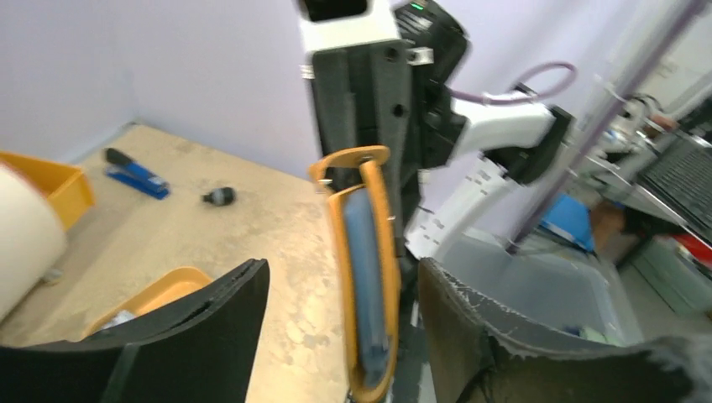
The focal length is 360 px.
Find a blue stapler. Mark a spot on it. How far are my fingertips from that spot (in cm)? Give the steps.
Where the fingertips would meet: at (342, 266), depth ≈ 14.8 cm
Blue stapler: at (124, 170), depth ≈ 74.5 cm
Ahead = object depth - fingertip depth = 74.5 - 14.8 = 59.7 cm
Right of the fingertips ≈ -48.6 cm
Down from the fingertips ≈ -9.8 cm
Straight-line distance = sqrt(ahead^2 + right^2 + down^2) = sqrt(59.7^2 + (-48.6)^2 + (-9.8)^2) = 77.6 cm
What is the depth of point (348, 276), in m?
0.118
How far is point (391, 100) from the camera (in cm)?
20.3
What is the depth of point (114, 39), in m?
0.818
